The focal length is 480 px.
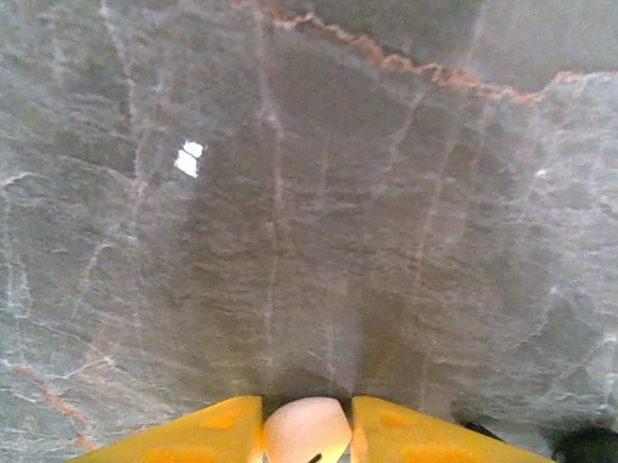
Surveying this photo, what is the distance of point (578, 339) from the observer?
0.254ft

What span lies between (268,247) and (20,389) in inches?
2.57

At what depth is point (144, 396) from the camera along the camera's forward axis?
0.09 m

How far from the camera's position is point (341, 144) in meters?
0.06

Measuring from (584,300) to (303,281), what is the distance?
44 mm

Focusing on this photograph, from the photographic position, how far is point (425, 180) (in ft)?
0.21

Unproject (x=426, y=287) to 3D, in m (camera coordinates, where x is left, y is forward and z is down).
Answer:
(-0.018, 0.074, 0.009)

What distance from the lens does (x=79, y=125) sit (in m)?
0.07

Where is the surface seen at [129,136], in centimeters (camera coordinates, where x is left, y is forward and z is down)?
(2.5, 6.5, -1.3)

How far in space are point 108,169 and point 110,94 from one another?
0.037 ft

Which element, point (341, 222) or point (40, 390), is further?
point (40, 390)

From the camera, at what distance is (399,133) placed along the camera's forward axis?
0.204 ft

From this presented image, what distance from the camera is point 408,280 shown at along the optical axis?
0.243ft

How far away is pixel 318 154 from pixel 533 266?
0.04 metres

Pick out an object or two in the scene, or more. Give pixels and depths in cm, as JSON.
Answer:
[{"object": "white earbud", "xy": [304, 439], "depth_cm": 8.6}]

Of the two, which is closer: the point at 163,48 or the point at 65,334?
the point at 163,48

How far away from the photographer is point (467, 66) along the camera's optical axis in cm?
5.7
